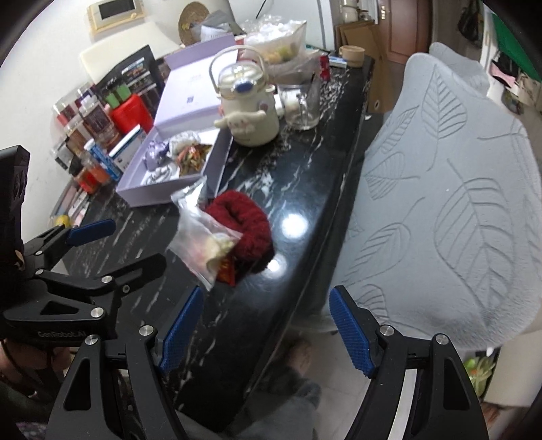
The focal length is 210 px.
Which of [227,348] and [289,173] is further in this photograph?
[289,173]

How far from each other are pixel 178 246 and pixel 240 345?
0.15 meters

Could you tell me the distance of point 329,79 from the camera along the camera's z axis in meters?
0.49

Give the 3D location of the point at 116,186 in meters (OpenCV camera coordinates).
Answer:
(-0.406, -0.121, 0.450)

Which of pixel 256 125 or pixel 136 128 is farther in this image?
pixel 136 128

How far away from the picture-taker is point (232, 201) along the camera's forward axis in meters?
0.27

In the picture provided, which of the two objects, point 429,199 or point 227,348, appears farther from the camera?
point 227,348

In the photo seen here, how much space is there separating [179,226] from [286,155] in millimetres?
223

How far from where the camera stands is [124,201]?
0.41 metres

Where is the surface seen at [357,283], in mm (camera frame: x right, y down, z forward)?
(131, 75, 275)

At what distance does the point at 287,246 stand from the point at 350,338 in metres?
0.20

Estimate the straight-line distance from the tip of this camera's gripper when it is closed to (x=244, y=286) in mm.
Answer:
147

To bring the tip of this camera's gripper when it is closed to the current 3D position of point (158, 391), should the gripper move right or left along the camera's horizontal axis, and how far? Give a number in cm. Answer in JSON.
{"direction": "left", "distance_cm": 3.6}

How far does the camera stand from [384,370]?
5.2 centimetres

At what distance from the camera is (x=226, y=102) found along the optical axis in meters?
0.30

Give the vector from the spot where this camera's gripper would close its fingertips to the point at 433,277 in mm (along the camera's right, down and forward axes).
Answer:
(143, 4, 6)

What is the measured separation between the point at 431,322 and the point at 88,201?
30.52 inches

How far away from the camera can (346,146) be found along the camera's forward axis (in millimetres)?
349

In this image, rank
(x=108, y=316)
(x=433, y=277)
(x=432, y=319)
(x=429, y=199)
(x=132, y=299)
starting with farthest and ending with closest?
(x=132, y=299), (x=429, y=199), (x=433, y=277), (x=432, y=319), (x=108, y=316)

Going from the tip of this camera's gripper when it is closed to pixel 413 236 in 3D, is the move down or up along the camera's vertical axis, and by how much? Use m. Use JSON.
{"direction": "up", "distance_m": 0.031}

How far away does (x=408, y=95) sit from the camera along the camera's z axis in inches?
9.96

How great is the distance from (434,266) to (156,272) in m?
0.23

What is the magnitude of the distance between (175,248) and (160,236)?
0.326ft

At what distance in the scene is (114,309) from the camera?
78 millimetres

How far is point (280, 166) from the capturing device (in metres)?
0.35

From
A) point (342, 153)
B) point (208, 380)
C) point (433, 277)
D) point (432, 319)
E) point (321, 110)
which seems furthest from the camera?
point (321, 110)

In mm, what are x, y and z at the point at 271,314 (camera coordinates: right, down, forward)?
(5, 104, 245)
